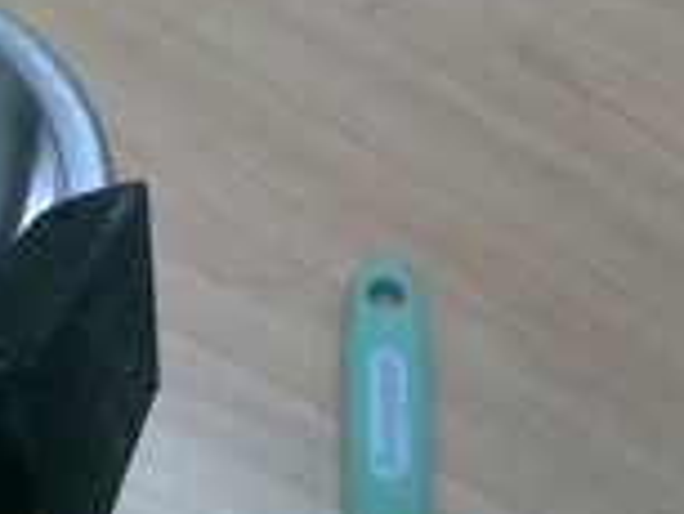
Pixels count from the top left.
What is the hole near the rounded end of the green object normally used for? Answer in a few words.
Hanging it up on a hook
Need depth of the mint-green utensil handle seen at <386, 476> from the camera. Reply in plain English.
Along the camera's viewing axis, the mint-green utensil handle seen at <386, 476> is 16.9 centimeters out.
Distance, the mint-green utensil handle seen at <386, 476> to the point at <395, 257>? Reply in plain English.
From the mint-green utensil handle seen at <386, 476> to the point at <395, 257> it is 4.7 centimeters.
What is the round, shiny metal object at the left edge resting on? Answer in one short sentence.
It is resting on a surface with a light wood grain.
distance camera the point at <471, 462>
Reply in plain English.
From the viewpoint of this photo, the point at <471, 462> is 17.7 centimeters away.
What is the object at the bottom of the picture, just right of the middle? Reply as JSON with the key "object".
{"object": "green utensil handle"}
